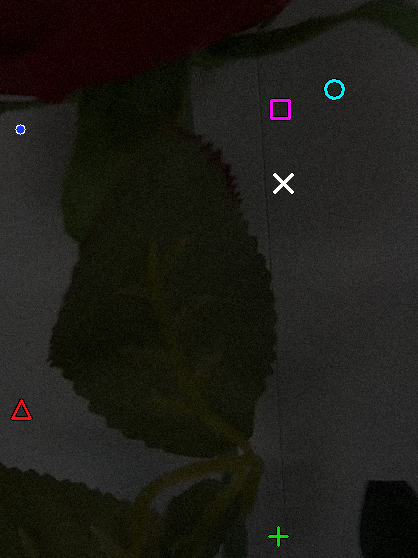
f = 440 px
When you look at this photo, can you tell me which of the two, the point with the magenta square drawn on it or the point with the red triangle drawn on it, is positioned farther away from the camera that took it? The point with the red triangle drawn on it
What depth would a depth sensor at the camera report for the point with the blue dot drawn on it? 10.6 centimeters
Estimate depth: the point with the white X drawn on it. 10.3 centimeters
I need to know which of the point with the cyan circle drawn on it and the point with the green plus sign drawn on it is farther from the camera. The point with the green plus sign drawn on it
